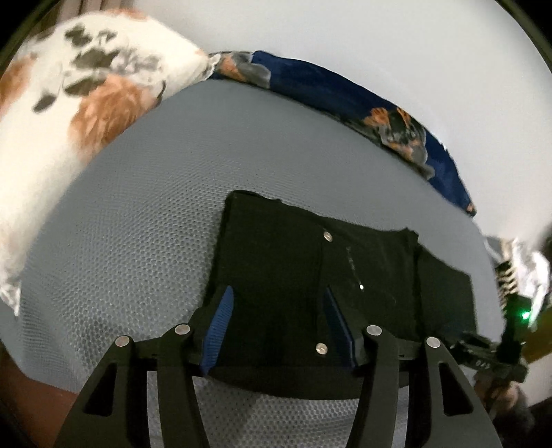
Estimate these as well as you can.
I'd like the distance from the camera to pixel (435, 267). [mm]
308 millimetres.

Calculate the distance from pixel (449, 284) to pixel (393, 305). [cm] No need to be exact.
21 centimetres.

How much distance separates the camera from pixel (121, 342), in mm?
61 millimetres.

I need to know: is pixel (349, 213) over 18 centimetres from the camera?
Yes.

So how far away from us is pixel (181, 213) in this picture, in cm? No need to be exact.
21 centimetres.

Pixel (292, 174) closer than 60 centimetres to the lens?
Yes.

